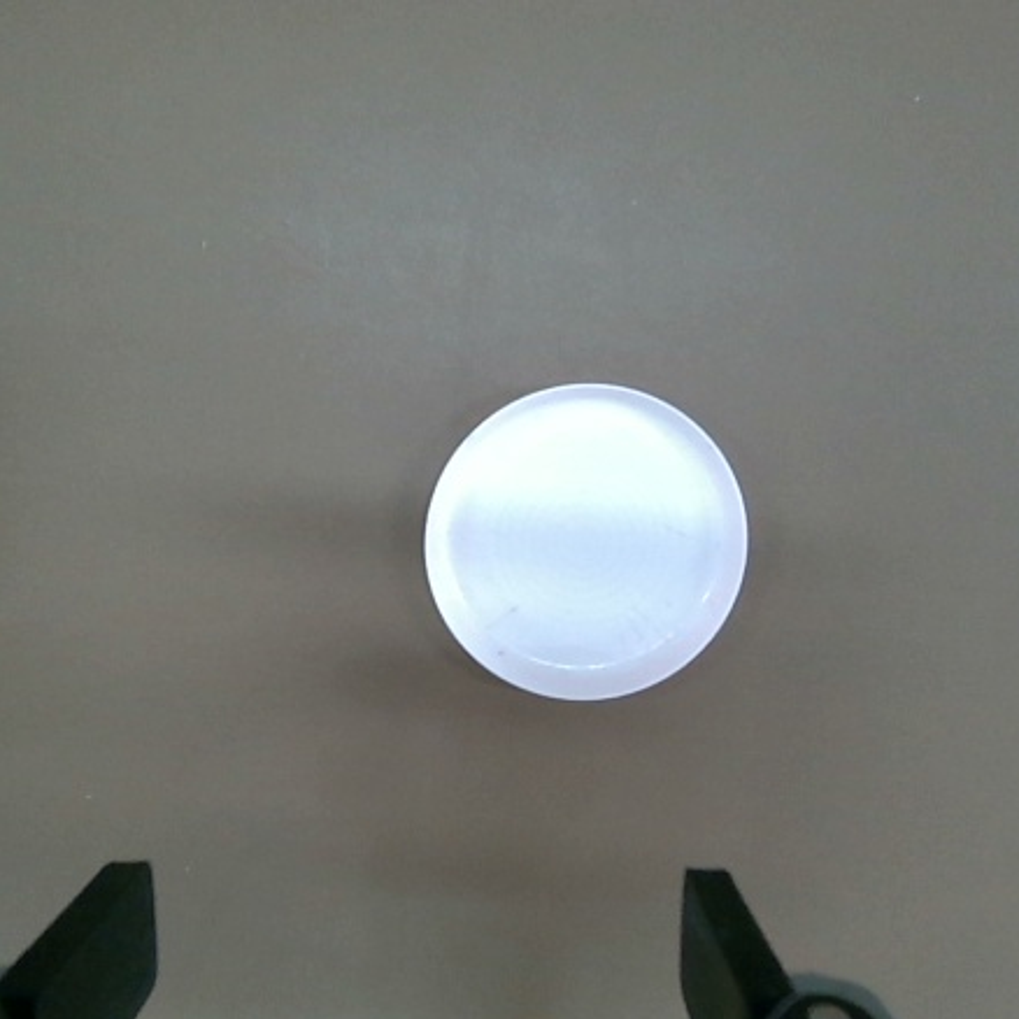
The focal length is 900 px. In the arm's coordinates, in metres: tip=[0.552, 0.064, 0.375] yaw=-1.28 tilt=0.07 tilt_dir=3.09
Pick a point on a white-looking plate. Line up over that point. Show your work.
White-looking plate: at (587, 540)
Spot straight below the gripper: (477, 548)
Error right in the image: about 0.066 m
Error up in the image: about 0.003 m
Image right, in the arm's axes = (cos(yaw), sin(yaw)) = (cos(-1.28), sin(-1.28)) = (0.287, -0.958)
Image up, in the arm's axes = (-sin(yaw), cos(yaw)) = (0.958, 0.287)
Move = error right * image right + error up * image up = 0.066 * (0.287, -0.958) + 0.003 * (0.958, 0.287) = (0.022, -0.062) m
Target = tip + move = (0.552, 0.064) + (0.022, -0.062) = (0.574, 0.002) m
Distance to move = sqrt(0.022^2 + (-0.062)^2) = 0.066 m
Lined up to begin with (within 0.02 m)? 0.066 >= 0.02, so no
